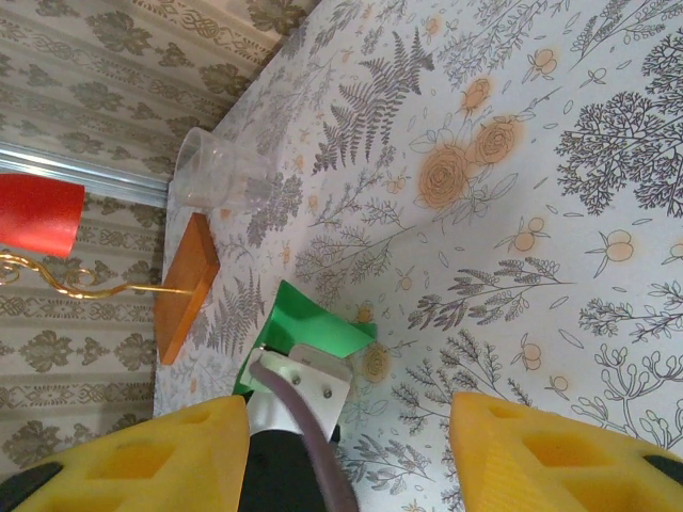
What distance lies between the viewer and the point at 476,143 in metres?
0.27

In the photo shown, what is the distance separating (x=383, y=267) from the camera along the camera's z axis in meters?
0.32

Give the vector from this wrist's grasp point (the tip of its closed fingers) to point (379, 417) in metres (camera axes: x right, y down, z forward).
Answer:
(0.024, 0.080, 0.205)

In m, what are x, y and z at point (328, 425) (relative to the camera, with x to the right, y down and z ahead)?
(-0.010, 0.099, 0.243)

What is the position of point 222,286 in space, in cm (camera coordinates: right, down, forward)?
(-16.0, 4.0, 54.5)

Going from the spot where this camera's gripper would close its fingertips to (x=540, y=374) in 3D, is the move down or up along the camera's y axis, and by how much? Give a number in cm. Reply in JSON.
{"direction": "down", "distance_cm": 2.6}

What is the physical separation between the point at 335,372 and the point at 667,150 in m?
0.20

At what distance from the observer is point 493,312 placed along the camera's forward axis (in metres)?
0.24

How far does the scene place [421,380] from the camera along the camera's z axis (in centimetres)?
27.4

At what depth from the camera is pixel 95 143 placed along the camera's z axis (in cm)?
71.7

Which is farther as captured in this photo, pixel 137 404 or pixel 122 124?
pixel 137 404

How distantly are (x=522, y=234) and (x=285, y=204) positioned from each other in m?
0.27

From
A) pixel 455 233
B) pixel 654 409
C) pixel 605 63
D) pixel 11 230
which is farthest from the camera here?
pixel 11 230

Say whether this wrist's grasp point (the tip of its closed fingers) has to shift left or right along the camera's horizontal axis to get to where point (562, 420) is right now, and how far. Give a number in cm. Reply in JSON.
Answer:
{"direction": "right", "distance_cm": 3.8}

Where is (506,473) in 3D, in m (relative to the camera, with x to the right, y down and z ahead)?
(0.025, 0.034, 0.064)

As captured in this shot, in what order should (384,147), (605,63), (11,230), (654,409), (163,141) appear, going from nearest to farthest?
(654,409)
(605,63)
(384,147)
(11,230)
(163,141)

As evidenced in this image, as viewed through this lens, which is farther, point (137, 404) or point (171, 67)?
point (137, 404)

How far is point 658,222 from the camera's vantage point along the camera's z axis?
0.605 ft

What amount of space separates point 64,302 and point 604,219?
809 millimetres

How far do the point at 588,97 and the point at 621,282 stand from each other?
0.322ft

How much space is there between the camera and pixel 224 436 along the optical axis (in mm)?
76

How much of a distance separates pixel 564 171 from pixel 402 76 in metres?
0.16

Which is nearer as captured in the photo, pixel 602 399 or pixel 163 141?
pixel 602 399

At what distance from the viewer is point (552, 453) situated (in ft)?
0.24

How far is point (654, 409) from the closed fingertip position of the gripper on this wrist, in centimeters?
15.8

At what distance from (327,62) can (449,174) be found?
0.22 metres

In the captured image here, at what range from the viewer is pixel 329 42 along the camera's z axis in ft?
1.40
